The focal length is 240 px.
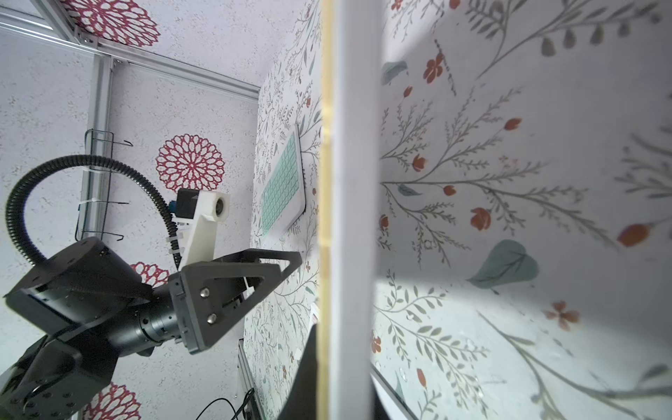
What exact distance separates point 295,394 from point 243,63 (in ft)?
2.417

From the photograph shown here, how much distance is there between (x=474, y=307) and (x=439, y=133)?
0.333ft

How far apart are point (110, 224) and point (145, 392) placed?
1.401ft

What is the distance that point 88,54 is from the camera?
56.9 centimetres

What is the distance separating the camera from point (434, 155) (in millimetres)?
159

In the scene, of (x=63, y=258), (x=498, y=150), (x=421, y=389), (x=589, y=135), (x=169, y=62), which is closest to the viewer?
(x=589, y=135)

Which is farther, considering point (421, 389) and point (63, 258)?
point (63, 258)

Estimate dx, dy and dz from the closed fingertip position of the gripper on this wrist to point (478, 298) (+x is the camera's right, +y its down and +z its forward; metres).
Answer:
(0.079, -0.004, 0.033)

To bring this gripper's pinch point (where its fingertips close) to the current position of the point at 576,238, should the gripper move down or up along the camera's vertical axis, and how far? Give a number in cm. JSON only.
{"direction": "up", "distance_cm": 3.8}

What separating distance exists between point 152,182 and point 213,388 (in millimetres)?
590

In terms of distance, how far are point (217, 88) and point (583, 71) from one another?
2.657ft

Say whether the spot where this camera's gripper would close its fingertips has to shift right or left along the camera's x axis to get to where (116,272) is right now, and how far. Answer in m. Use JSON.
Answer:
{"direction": "left", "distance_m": 0.201}

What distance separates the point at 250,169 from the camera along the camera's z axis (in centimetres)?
75.3

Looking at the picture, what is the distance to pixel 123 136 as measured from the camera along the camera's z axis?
1.978 ft

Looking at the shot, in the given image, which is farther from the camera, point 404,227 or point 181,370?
point 181,370

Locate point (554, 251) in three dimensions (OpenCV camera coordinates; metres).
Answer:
(0.096, 0.018, 0.102)

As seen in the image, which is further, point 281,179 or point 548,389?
point 281,179

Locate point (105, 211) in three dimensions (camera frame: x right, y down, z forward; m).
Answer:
(-0.550, 0.012, 0.564)

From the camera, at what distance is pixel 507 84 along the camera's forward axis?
4.81 inches

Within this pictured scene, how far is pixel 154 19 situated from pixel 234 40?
160 millimetres

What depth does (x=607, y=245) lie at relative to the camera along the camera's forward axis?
0.293 feet

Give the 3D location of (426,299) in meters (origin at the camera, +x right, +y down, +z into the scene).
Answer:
(0.062, 0.059, 0.158)

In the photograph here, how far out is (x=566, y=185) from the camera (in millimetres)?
100

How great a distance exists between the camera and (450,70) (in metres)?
0.152

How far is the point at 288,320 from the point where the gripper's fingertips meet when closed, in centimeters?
32.0

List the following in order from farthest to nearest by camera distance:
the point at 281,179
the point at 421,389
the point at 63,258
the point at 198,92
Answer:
the point at 198,92
the point at 281,179
the point at 63,258
the point at 421,389

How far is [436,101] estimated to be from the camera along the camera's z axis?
160mm
